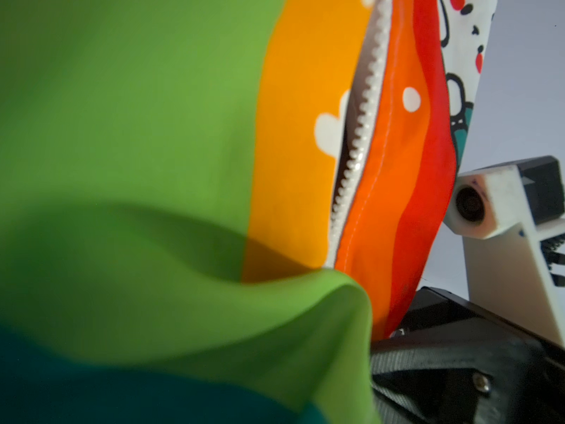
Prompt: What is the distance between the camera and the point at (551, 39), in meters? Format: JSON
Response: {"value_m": 0.412}

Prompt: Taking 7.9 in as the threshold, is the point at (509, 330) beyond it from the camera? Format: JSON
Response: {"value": false}

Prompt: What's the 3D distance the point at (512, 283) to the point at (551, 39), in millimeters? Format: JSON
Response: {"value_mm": 616}

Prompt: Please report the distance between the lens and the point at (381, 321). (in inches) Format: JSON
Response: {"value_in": 4.4}

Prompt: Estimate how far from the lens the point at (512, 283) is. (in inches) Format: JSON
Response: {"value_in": 4.4}

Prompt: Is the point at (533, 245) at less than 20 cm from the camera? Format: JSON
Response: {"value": true}

